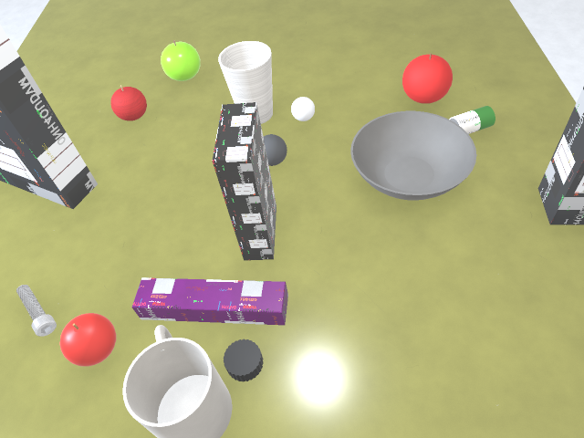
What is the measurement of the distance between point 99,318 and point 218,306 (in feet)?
0.448

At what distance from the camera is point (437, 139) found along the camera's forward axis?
703mm

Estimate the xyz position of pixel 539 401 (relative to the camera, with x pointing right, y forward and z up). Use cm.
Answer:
(25.3, 48.0, -18.7)

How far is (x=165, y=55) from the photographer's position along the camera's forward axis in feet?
2.830

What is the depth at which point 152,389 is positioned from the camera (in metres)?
0.492

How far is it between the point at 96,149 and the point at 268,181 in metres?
0.369

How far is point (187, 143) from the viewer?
2.594ft

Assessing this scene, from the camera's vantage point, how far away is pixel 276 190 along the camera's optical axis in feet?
2.306

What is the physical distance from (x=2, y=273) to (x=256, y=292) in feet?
1.233

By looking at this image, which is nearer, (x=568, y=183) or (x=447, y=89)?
(x=568, y=183)

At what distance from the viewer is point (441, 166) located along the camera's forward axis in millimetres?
691

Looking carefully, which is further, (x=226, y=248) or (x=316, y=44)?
(x=316, y=44)

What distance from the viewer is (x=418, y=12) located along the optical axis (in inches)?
38.70

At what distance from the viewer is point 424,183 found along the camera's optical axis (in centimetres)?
67.6

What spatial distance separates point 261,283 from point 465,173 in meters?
0.310

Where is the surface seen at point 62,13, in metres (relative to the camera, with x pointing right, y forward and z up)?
(-0.560, 1.146, 0.502)

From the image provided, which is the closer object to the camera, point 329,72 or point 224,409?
point 224,409
